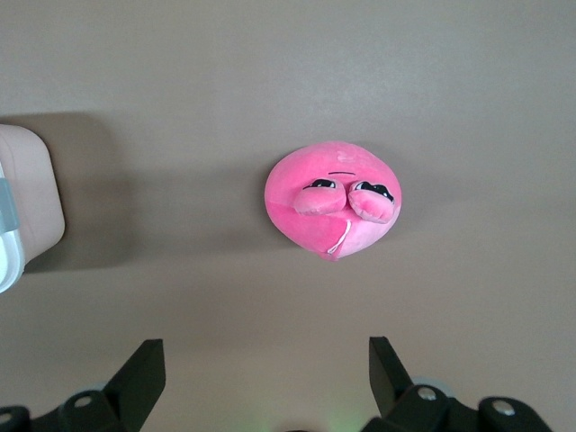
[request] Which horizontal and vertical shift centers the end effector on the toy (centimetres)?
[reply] right: 5.9 cm, then up: 5.2 cm
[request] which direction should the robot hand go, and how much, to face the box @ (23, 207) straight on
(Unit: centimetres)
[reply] left: 33.2 cm, then up: 3.9 cm
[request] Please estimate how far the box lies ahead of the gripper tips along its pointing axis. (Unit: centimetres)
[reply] 29.3 cm
